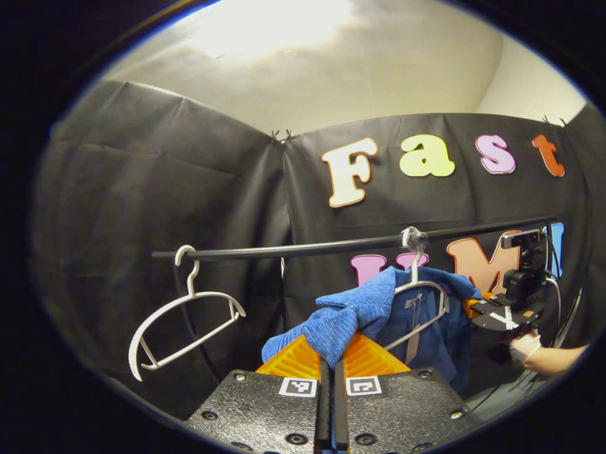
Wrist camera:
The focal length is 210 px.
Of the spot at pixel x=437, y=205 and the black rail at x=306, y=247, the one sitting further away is the spot at pixel x=437, y=205.
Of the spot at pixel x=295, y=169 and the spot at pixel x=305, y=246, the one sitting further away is the spot at pixel x=295, y=169.
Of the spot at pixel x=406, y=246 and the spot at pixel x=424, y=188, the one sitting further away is the spot at pixel x=424, y=188.
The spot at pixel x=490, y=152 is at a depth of 501mm.
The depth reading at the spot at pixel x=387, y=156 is 746mm.
